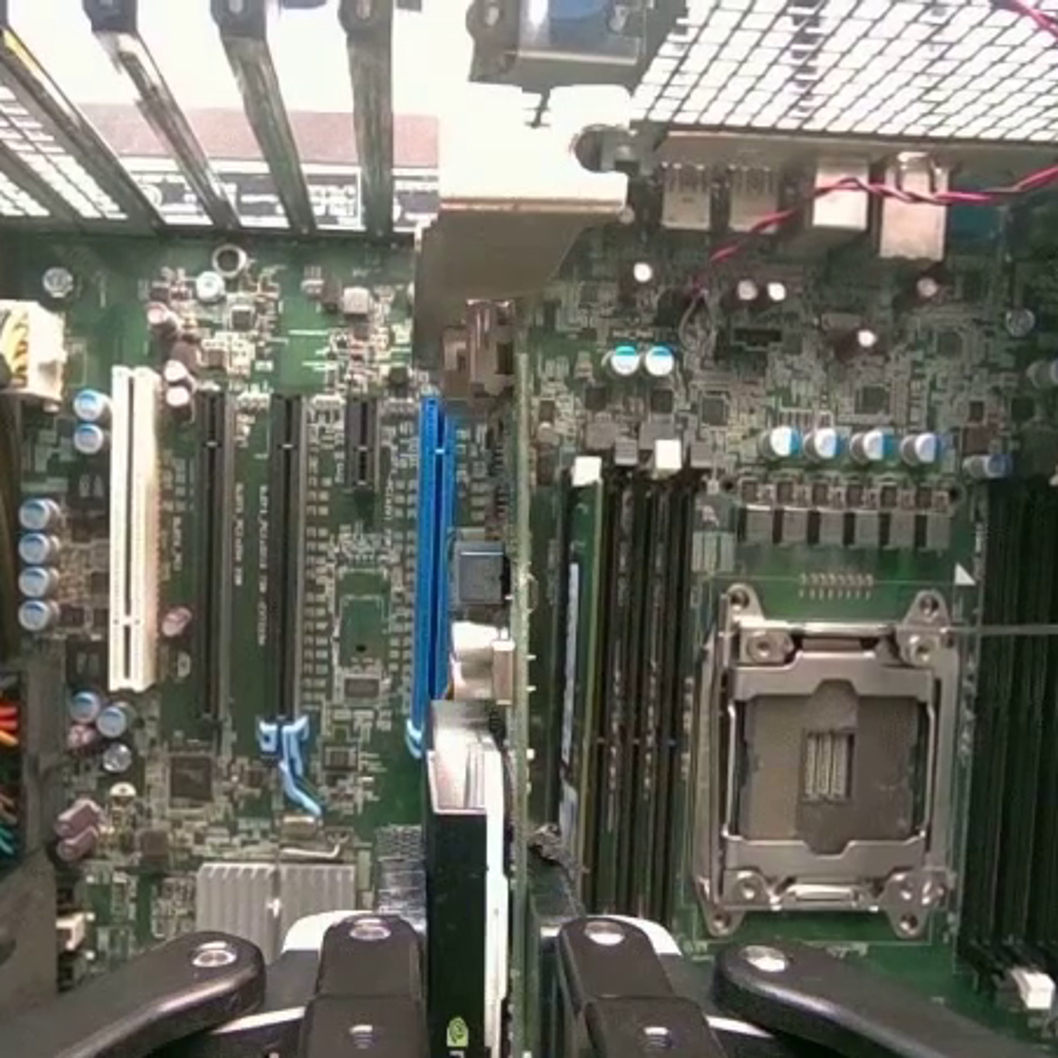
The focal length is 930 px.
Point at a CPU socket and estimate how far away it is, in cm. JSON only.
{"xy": [820, 789], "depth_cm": 26.5}
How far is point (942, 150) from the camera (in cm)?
22.4
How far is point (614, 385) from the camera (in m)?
0.258
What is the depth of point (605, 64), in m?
0.148
